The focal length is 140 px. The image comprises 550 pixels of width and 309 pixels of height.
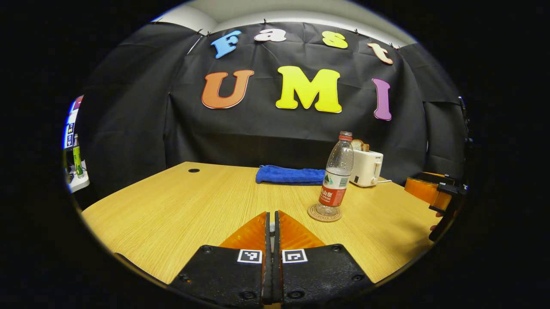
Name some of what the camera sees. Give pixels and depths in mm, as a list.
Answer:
- blue towel (290,175): 535 mm
- round coaster (315,215): 288 mm
- white toaster (366,168): 438 mm

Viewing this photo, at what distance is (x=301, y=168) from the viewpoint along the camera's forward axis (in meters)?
0.686

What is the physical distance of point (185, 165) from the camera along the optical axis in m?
0.612

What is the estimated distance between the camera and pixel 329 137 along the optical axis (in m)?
0.635

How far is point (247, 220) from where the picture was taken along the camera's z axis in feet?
0.861

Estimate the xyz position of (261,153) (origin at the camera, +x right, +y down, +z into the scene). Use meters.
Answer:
(-0.066, -0.026, 0.673)

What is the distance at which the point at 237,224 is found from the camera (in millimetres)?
244

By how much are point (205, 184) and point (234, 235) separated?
1.248 ft

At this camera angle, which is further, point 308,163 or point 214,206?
point 308,163

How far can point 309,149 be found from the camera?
0.657 meters

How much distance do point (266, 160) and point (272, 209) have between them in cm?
38.5

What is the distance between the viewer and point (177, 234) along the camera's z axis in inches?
6.57

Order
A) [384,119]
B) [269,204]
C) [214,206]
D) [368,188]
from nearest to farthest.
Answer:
1. [214,206]
2. [269,204]
3. [368,188]
4. [384,119]

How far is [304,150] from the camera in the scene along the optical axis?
65.8 centimetres

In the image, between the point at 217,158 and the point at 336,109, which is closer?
the point at 336,109

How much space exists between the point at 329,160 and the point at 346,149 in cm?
4.4

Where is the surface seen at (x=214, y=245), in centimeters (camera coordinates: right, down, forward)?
(-10.0, 16.6, 17.0)

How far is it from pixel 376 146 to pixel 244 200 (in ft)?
2.458
